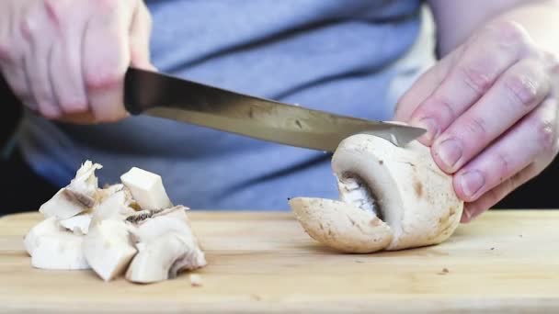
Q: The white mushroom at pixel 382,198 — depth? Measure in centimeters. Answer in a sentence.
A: The depth of the white mushroom at pixel 382,198 is 64 cm.
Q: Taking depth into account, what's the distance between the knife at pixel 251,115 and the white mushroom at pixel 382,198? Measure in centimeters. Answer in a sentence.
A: In the real scene, the knife at pixel 251,115 and the white mushroom at pixel 382,198 are separated by 10 cm, point to point.
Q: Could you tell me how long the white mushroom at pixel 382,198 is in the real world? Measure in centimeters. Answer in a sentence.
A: The actual length of the white mushroom at pixel 382,198 is close to 8 cm.
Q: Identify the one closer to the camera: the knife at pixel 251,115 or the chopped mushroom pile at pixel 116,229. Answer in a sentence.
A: For the knife at pixel 251,115 versus the chopped mushroom pile at pixel 116,229, closer to the camera is the chopped mushroom pile.
